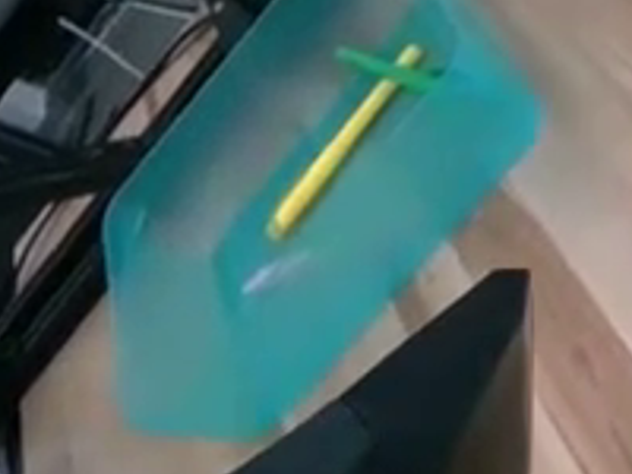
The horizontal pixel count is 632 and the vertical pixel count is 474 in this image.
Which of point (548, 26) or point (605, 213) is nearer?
point (605, 213)

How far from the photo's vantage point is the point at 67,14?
1136 mm

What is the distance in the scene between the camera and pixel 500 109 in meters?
0.46

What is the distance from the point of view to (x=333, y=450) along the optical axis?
0.225ft

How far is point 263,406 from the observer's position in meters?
0.55

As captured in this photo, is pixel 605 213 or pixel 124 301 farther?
pixel 124 301

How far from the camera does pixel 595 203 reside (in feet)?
1.42

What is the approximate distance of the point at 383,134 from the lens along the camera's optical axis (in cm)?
58.2

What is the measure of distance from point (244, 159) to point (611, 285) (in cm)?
31.1

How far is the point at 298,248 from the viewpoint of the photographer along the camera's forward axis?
60.2cm

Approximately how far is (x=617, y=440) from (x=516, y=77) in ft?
0.67

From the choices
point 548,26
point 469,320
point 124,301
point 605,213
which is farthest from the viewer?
point 124,301

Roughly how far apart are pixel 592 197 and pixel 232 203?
0.29 metres

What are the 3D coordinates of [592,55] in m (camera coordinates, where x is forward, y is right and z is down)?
(0.468, 0.130, -0.085)

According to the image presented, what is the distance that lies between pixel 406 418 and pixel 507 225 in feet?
1.34

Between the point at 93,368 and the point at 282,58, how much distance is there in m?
0.27

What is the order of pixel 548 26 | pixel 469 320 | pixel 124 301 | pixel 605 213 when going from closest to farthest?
pixel 469 320, pixel 605 213, pixel 548 26, pixel 124 301

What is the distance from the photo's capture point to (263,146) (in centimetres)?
65.8

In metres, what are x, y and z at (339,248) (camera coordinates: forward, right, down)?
(0.515, 0.014, 0.005)

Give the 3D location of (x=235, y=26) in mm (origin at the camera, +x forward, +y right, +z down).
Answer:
(748, -54, -149)

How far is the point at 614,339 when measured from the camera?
39.5 cm

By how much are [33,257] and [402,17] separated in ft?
1.33
